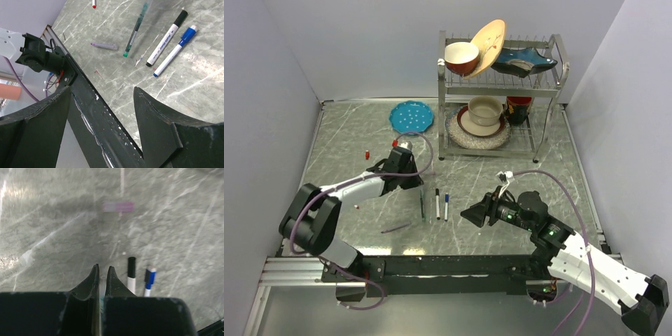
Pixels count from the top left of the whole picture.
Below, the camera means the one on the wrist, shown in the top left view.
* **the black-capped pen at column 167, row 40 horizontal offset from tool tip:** right 11.9 cm
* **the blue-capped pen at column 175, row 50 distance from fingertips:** 19.1 cm
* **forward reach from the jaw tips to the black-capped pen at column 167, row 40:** 15.6 cm
